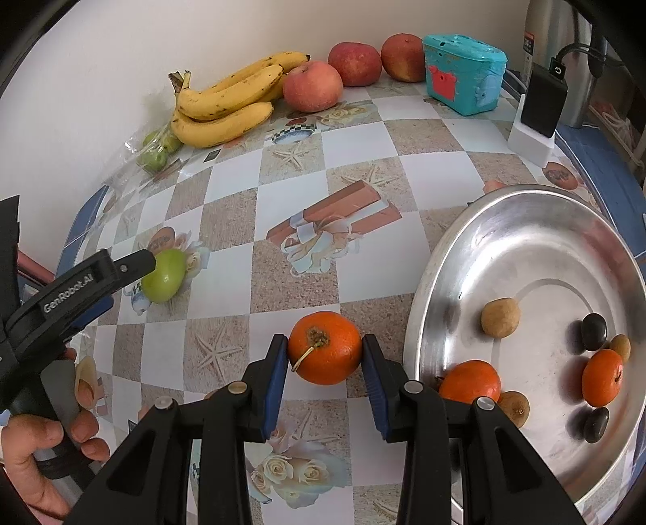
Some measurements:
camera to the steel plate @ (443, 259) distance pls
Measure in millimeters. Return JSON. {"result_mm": 120}
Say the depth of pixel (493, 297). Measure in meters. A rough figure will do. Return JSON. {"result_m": 0.13}
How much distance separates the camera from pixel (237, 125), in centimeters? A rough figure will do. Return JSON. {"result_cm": 25}
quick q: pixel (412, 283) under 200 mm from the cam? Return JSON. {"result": true}
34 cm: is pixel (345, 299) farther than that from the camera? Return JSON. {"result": false}
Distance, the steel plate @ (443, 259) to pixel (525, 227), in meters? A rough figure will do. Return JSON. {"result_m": 0.09}
